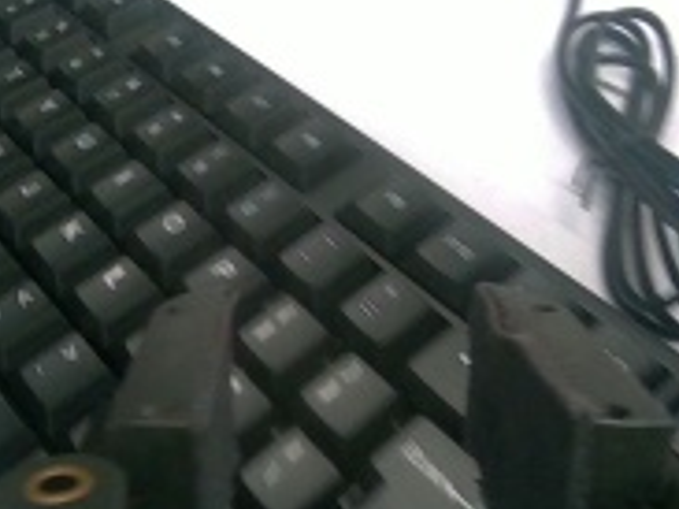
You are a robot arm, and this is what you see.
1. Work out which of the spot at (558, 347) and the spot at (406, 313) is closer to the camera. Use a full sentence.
Between the spot at (558, 347) and the spot at (406, 313), the one more in the foreground is the spot at (558, 347).
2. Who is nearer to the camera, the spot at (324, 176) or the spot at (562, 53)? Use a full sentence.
When the spot at (324, 176) and the spot at (562, 53) are compared by distance to the camera, the closer is the spot at (324, 176).
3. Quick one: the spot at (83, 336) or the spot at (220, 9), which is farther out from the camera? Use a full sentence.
Of the spot at (220, 9) and the spot at (83, 336), the more distant from the viewpoint is the spot at (220, 9).
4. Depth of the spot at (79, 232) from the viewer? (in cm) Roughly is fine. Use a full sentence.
The depth at the spot at (79, 232) is 18 cm.
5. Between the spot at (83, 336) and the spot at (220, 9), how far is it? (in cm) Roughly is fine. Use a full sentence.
Taking depth into account, the spot at (220, 9) and the spot at (83, 336) are 14 cm apart.
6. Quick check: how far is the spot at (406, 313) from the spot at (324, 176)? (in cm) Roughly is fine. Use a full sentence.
The vector from the spot at (406, 313) to the spot at (324, 176) has a length of 5 cm.
